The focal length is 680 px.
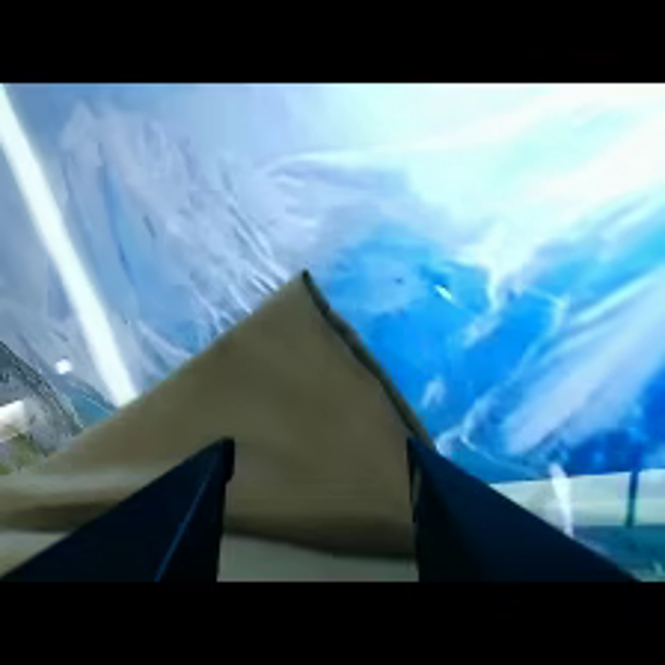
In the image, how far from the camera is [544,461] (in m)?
0.23

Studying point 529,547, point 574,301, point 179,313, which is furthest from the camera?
point 179,313

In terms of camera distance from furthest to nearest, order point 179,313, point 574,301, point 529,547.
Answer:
point 179,313, point 574,301, point 529,547

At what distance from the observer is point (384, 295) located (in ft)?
0.80

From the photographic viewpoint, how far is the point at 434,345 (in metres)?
0.24

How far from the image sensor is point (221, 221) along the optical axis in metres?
0.27

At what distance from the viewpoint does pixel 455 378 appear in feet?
0.78

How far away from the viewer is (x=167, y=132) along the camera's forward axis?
0.893ft

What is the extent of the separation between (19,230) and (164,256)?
0.09m

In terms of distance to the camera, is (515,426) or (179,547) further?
(515,426)

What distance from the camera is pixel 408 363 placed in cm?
24.7

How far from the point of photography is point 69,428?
35.7cm

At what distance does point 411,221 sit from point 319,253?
3.8 centimetres

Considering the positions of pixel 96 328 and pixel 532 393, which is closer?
pixel 532 393

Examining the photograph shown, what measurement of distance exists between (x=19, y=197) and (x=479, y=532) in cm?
28.5

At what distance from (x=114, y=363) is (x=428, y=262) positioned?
0.541 ft

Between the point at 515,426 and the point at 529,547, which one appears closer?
the point at 529,547

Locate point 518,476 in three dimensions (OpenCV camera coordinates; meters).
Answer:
(0.079, 0.037, 0.238)

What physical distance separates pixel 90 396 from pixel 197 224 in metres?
0.12

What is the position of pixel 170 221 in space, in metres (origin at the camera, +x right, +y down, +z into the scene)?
(-0.050, -0.062, 0.283)

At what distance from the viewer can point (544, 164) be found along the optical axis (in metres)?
0.21

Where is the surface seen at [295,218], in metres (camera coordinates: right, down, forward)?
(0.002, -0.056, 0.254)

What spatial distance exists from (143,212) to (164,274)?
2.7 cm
